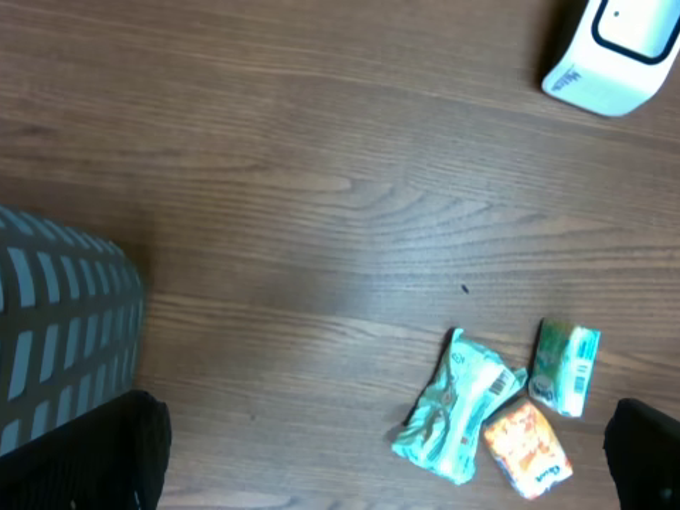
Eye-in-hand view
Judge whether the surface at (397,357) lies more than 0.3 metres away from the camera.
Yes.
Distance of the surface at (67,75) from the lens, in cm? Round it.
Looks like 41 centimetres.
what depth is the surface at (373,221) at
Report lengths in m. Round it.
About 0.41 metres from the camera.
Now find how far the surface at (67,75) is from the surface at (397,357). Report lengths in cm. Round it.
The distance is about 37 centimetres.
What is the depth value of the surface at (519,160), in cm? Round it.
Roughly 42 centimetres.
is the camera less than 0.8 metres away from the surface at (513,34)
Yes.
